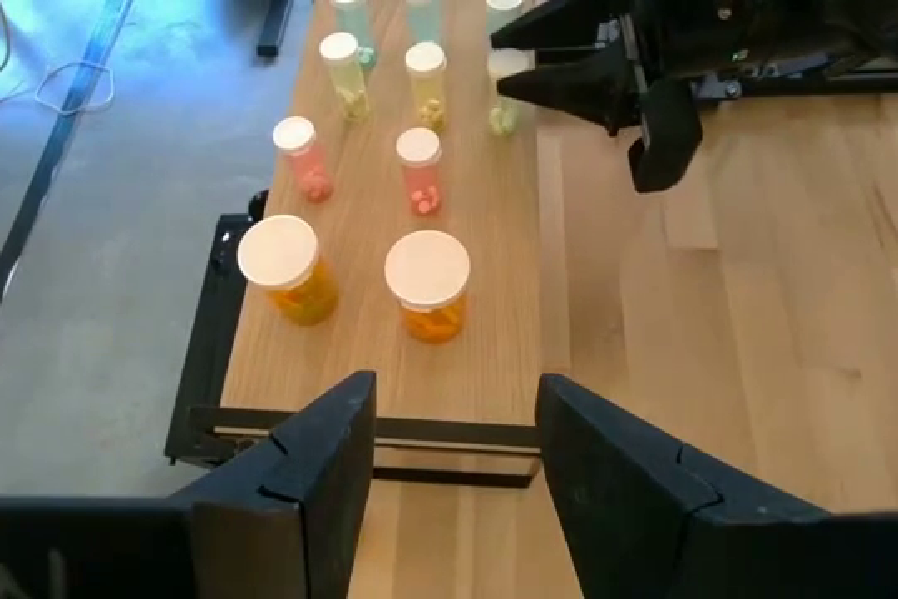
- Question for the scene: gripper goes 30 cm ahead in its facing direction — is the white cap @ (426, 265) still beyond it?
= no
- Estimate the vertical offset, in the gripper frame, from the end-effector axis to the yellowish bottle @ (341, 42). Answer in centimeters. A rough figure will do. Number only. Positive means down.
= -10
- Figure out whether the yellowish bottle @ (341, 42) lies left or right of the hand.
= left
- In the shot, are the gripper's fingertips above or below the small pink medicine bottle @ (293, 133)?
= below
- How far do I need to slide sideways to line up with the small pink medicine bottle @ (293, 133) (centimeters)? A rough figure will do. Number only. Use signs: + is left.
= 9
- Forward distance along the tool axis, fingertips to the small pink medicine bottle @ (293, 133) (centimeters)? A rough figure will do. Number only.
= 28
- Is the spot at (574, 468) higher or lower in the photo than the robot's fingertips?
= lower
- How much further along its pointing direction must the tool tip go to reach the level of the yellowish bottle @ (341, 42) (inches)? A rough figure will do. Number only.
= 13
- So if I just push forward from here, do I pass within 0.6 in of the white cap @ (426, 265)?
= no
